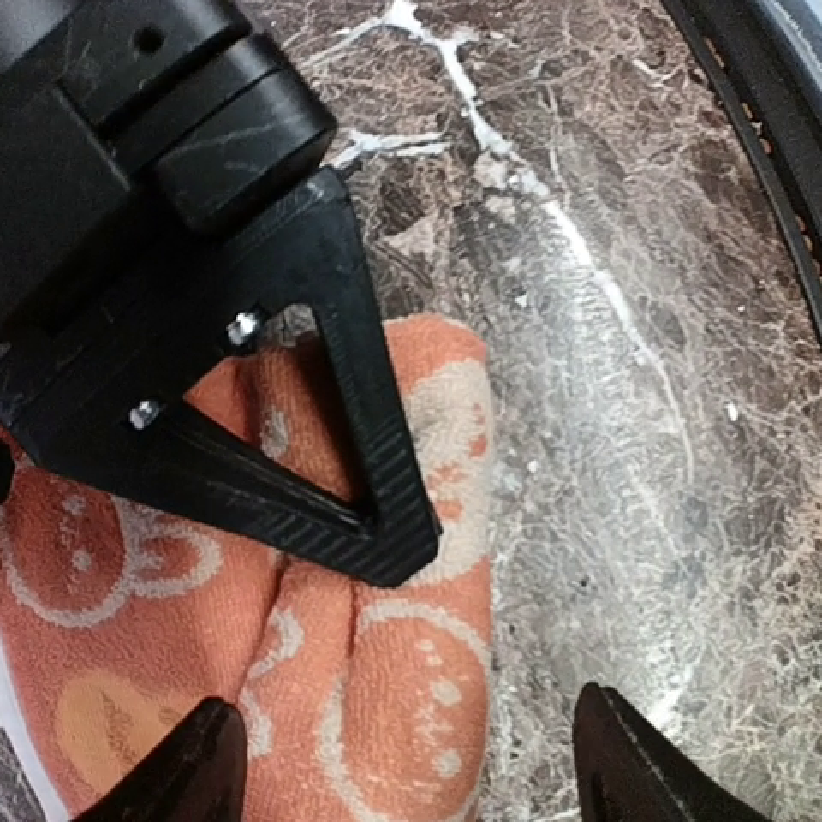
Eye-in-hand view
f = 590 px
left or right from the jaws to the cloth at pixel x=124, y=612: left
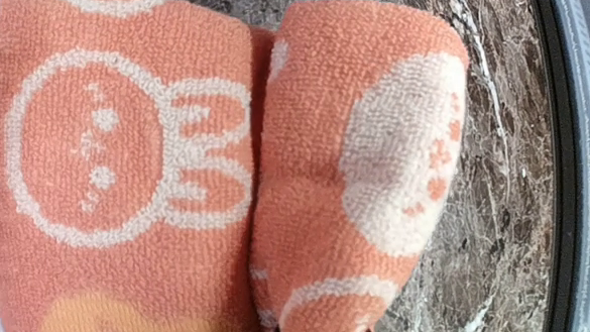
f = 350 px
left or right from the jaws to the cloth at pixel x=220, y=180: left
